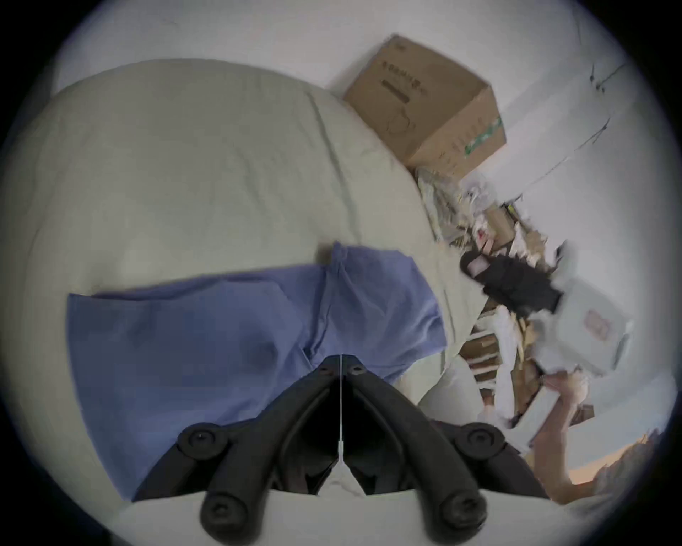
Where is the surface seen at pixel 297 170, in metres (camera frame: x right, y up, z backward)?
(-0.075, 0.177, -0.310)

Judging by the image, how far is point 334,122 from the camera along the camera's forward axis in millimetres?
542

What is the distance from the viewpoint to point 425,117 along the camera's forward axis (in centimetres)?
60.0

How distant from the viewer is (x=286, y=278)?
21.5cm

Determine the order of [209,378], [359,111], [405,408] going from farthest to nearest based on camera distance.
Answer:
[359,111]
[209,378]
[405,408]

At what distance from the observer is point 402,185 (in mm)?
589

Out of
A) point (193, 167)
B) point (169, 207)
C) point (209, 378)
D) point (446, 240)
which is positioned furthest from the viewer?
point (446, 240)

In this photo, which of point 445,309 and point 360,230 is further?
point 445,309

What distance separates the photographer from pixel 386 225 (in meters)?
0.396

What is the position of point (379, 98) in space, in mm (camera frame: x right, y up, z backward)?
(186, 844, -723)

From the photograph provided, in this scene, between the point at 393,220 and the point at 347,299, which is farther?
the point at 393,220

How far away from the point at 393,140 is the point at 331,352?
878 millimetres

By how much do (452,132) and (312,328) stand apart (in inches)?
31.35

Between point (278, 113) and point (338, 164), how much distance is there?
210 millimetres

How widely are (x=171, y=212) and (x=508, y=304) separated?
0.401 m

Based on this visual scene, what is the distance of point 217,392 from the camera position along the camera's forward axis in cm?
12.4

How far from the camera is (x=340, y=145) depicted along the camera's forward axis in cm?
46.3

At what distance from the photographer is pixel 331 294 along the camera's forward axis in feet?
0.762

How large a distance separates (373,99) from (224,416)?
3.909 ft

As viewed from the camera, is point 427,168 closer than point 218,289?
No

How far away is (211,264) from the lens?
0.170 m

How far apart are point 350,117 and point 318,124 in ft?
1.183

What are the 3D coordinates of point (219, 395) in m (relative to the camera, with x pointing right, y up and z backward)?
(-0.097, -0.098, -0.124)
